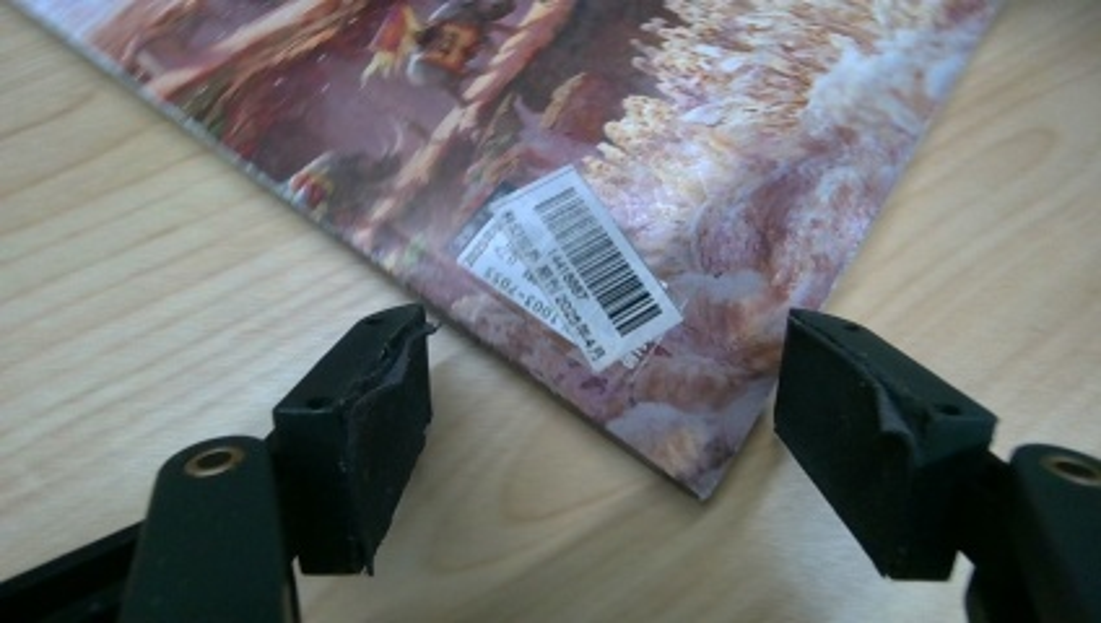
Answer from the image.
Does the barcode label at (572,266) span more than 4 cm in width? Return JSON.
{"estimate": false}

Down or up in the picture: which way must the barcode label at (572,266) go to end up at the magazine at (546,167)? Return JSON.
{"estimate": "up"}

